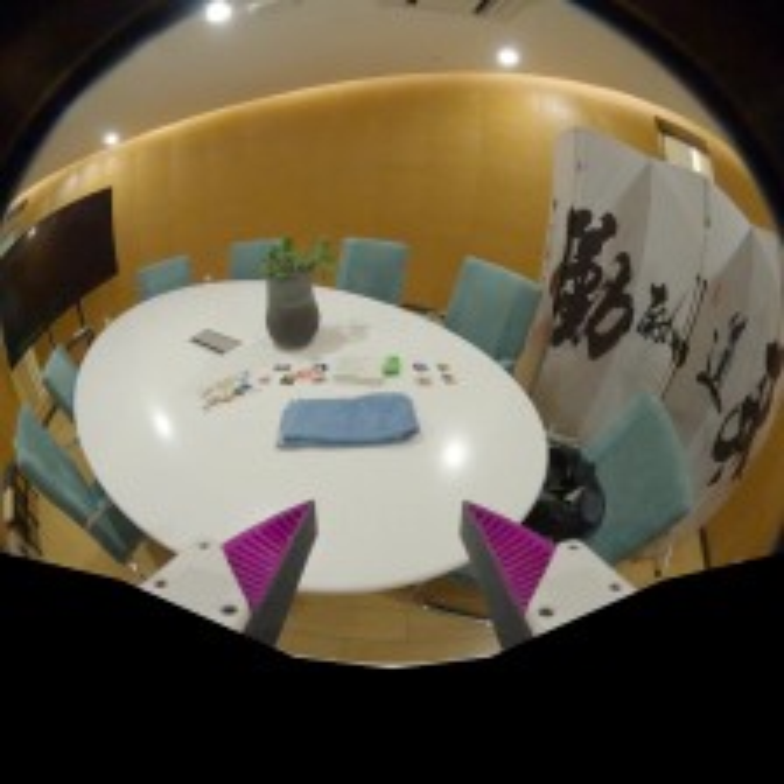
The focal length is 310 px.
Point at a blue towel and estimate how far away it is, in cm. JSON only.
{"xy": [386, 418], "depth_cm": 80.1}
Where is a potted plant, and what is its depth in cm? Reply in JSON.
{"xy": [292, 313], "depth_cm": 98.7}
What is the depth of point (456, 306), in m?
1.617
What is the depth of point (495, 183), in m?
2.086
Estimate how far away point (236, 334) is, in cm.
118.2
